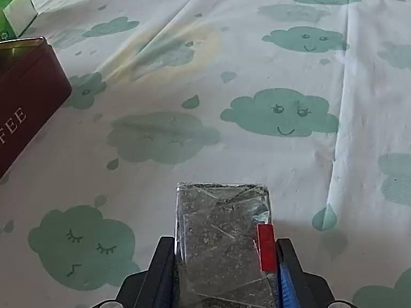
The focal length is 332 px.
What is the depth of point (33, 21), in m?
0.430
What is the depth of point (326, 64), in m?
0.219
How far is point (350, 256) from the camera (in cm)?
12.8
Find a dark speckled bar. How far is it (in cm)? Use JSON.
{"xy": [222, 228], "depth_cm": 11.5}
